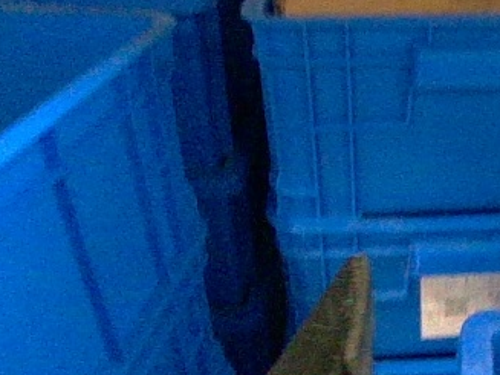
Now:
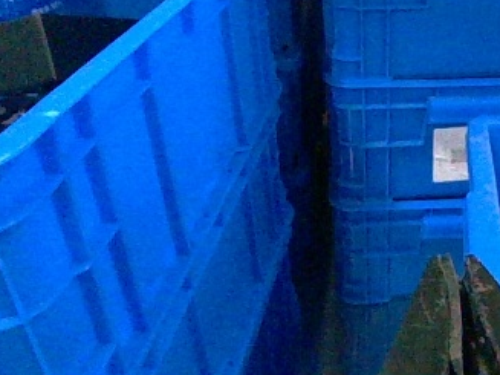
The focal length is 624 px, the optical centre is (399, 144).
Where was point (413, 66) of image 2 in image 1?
[390, 200]
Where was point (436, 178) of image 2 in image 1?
[425, 333]
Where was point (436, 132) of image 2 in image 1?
[424, 281]
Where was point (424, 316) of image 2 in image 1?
on the gripper
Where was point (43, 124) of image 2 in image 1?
out of view
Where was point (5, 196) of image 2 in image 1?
out of view
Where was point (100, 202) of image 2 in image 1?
out of view
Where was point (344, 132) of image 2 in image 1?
[298, 283]
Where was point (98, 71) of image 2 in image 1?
out of view
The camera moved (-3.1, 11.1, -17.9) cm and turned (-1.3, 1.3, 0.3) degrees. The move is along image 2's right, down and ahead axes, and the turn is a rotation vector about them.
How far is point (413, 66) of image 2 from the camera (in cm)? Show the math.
In image 1: (390, 200)
Lens distortion: small
Without the rotation = (390, 200) rotated by (1.3, -1.3, -0.3) degrees = (376, 186)
Shift in y = 186 - 66 = 120 px
Pixels from centre = 186 - 144 = 42 px
Depth = (focal length * move down - pixels from centre * move ahead) / shift = (624 * 11.1 - 42 * (-17.9)) / 120 = (6926.4 - (-751.8)) / 120 = 7678.2 / 120 = 64.0 cm
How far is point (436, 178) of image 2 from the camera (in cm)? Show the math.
In image 1: (425, 333)
Lens distortion: small
Without the rotation = (425, 333) rotated by (1.3, -1.3, -0.3) degrees = (412, 317)
Shift in y = 317 - 178 = 139 px
Pixels from centre = 317 - 144 = 173 px
Depth = (focal length * move down - pixels from centre * move ahead) / shift = (624 * 11.1 - 173 * (-17.9)) / 139 = (6926.4 - (-3096.7)) / 139 = 10023.1 / 139 = 72.1 cm
